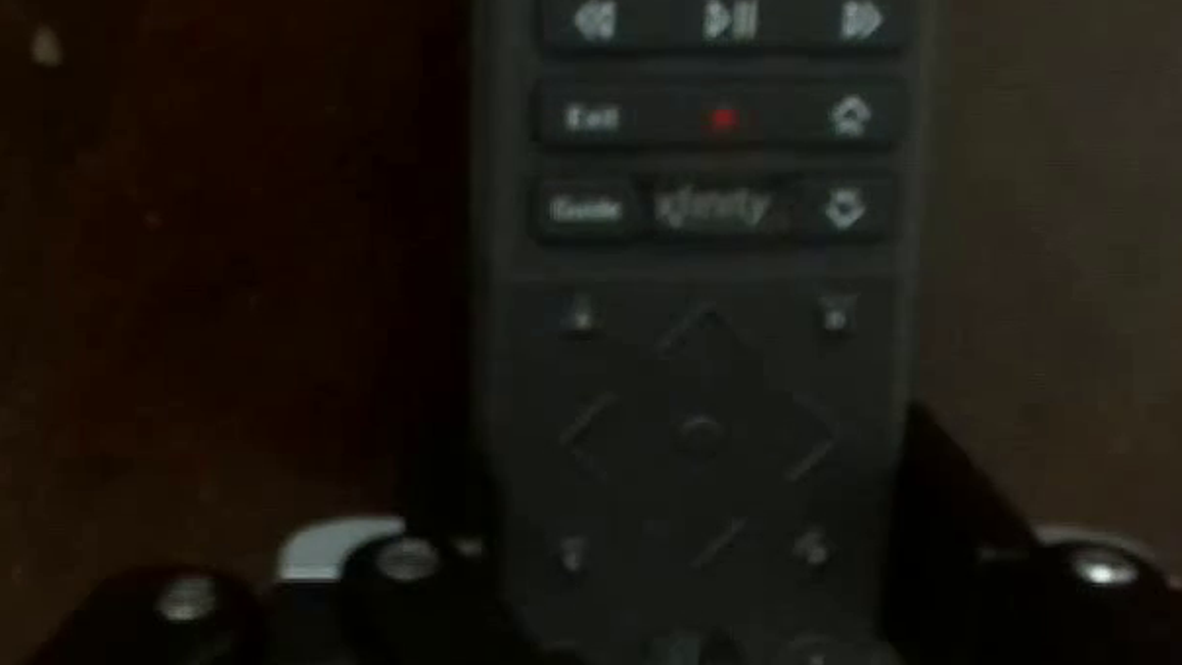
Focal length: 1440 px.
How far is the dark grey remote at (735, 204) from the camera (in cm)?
14.0
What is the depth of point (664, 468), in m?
0.145
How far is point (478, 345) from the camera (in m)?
0.143
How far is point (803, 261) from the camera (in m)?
0.141
